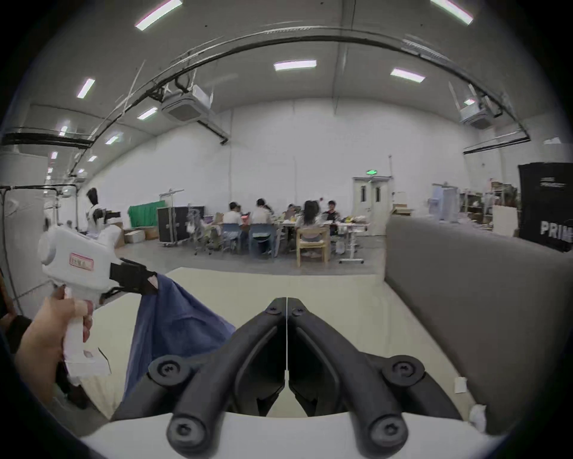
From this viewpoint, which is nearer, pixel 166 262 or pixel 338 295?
pixel 338 295

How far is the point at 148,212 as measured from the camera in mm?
6498

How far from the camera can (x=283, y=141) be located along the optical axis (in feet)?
18.774

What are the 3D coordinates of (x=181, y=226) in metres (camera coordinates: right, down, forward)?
(-3.487, -0.125, 4.937)

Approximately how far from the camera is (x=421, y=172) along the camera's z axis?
16.860ft

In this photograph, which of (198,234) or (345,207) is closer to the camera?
(198,234)

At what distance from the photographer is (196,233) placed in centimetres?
376.2

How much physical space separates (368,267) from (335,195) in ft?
11.556

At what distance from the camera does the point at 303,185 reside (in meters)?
5.849

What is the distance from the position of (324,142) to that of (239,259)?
4903 mm

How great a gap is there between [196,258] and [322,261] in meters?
2.826

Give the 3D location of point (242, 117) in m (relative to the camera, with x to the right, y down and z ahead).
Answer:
(-1.758, -4.513, 5.762)

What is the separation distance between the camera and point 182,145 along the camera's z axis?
6223 millimetres

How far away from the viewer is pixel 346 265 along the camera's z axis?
9.964 feet

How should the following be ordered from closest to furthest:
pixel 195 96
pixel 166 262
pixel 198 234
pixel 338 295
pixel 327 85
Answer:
pixel 338 295 < pixel 195 96 < pixel 166 262 < pixel 198 234 < pixel 327 85

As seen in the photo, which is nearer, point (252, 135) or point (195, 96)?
point (195, 96)

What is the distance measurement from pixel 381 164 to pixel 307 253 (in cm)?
455.7

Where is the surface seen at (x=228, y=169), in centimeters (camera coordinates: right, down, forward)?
(-223.9, -234.0, 610.6)

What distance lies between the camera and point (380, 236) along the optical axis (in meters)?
5.586

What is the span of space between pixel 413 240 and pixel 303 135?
19.490 feet

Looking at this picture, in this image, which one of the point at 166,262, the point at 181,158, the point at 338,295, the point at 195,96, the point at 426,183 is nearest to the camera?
the point at 338,295

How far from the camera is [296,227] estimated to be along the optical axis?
3.030 metres

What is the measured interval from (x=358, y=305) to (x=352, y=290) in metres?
0.190
